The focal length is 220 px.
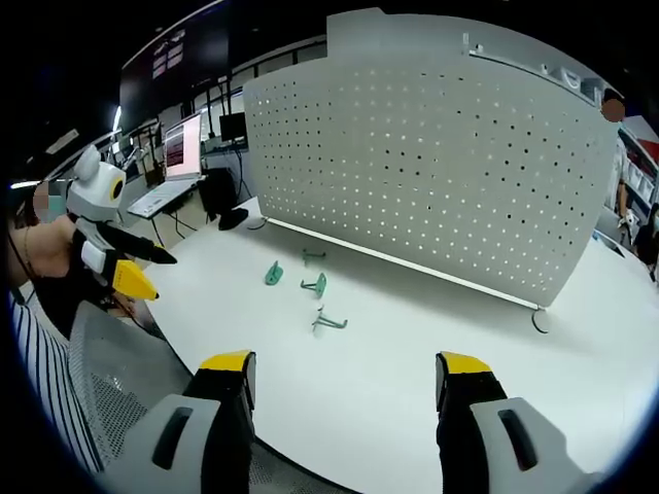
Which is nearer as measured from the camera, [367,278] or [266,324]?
[266,324]

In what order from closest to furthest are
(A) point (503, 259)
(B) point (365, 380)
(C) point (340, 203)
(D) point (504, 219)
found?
1. (B) point (365, 380)
2. (D) point (504, 219)
3. (A) point (503, 259)
4. (C) point (340, 203)

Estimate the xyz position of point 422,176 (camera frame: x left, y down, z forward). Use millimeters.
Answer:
(-121, -115, 298)

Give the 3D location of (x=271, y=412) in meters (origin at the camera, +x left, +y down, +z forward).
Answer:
(0.083, 0.188, 0.196)

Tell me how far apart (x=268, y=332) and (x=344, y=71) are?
0.420m

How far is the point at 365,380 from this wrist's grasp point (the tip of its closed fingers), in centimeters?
14.7

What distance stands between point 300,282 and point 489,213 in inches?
13.08

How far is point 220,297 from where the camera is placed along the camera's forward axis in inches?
13.54

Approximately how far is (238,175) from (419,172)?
2.509 m

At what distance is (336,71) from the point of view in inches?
10.21

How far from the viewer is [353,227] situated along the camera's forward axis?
42.3 centimetres

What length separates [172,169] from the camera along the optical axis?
655mm

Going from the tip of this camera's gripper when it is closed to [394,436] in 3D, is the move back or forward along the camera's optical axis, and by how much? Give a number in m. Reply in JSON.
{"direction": "forward", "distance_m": 0.043}

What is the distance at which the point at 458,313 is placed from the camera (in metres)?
0.306

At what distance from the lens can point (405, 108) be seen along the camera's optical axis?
252 mm

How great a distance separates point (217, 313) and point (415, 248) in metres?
0.364

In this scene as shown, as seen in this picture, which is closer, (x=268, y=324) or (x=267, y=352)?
(x=267, y=352)

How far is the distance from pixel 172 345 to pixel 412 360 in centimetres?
37.1

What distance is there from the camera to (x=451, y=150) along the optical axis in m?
0.252

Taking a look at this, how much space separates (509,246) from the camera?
0.271 m

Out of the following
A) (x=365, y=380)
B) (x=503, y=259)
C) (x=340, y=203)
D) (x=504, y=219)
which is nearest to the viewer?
(x=365, y=380)

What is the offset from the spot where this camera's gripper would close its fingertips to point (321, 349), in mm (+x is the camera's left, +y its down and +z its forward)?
(39, 74, 144)

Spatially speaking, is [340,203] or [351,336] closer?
[351,336]

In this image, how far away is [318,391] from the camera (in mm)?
222

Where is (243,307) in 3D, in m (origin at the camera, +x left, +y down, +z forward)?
(0.165, 0.091, 0.329)

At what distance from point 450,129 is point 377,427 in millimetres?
384

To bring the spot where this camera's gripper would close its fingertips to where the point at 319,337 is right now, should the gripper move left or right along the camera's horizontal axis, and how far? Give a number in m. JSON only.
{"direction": "left", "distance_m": 0.043}
